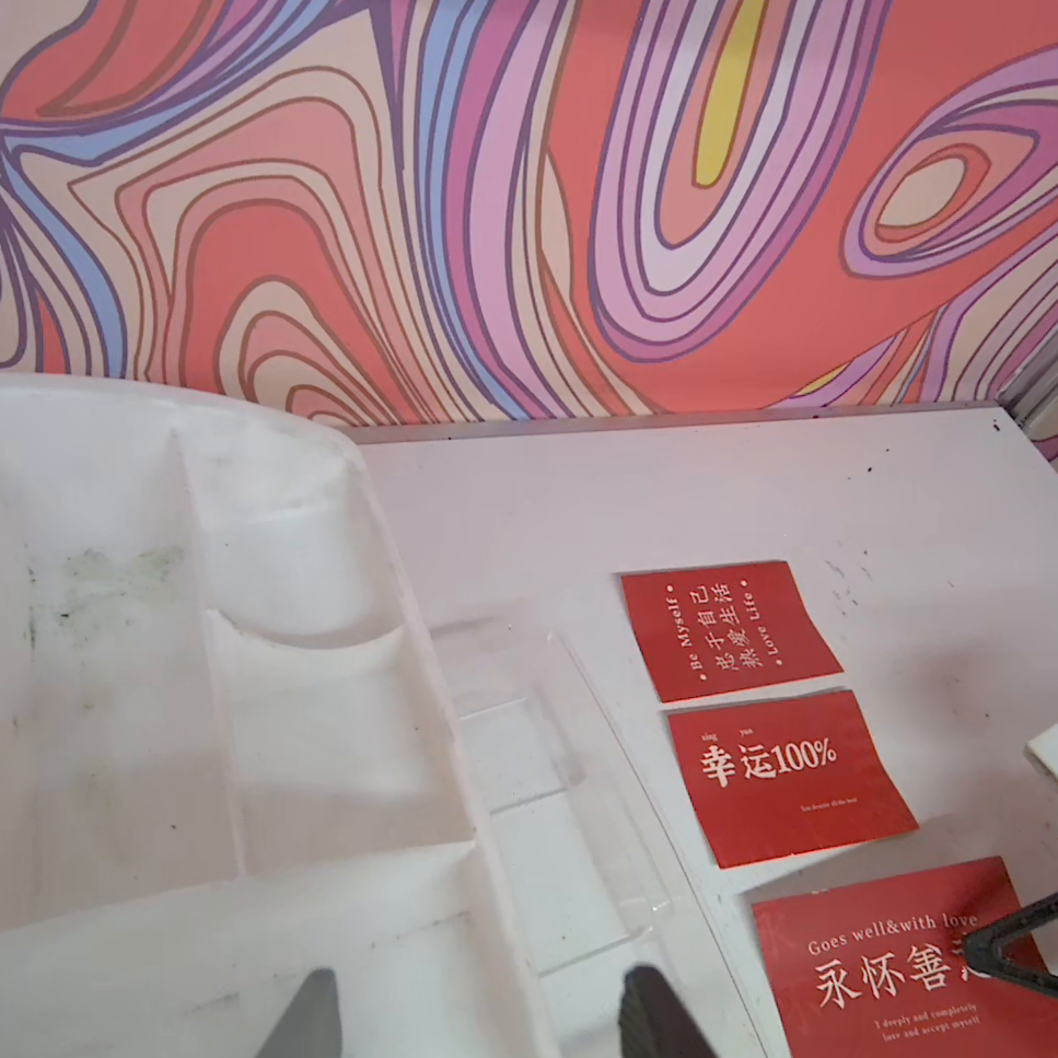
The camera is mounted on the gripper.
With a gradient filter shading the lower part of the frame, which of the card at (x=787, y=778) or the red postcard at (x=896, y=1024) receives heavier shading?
the red postcard
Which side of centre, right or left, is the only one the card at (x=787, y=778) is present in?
right
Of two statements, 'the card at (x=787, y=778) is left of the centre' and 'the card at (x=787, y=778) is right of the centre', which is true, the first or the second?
the second
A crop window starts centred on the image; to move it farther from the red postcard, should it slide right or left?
left
